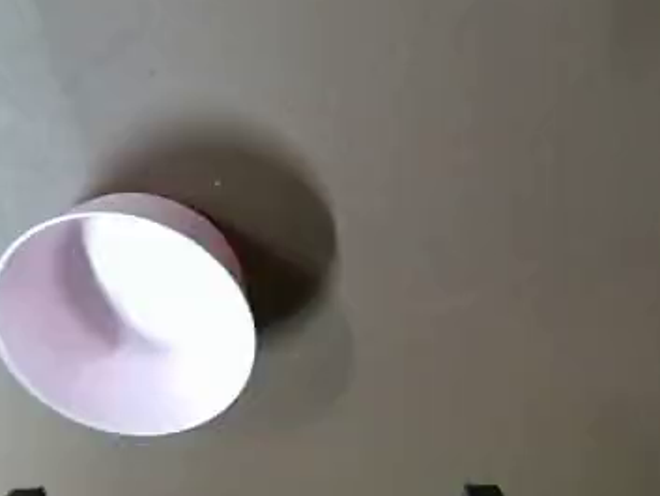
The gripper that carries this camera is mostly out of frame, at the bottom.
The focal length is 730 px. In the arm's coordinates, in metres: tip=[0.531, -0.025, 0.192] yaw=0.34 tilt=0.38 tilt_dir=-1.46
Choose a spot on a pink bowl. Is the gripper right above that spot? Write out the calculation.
Pink bowl: pixel (118, 311)
Spot straight below the gripper: (320, 164)
Gap right in the image ≈ -0.104 m
Gap up in the image ≈ -0.084 m
Image right, in the arm's axes = (cos(yaw), sin(yaw)) = (cos(0.34), sin(0.34)) = (0.943, 0.333)
Image up, in the arm's axes = (-sin(yaw), cos(yaw)) = (-0.333, 0.943)
Move = gap right · image right + gap up · image up = -0.104 · (0.943, 0.333) + (-0.084) · (-0.333, 0.943) = (-0.070, -0.114) m
Target = tip + move = (0.531, -0.025) + (-0.070, -0.114) = (0.461, -0.139) m
Length of the move = √((-0.070)² + (-0.114)²) = 0.134 m
Lined up (within 0.02 m)? 0.134 ≥ 0.02, so no
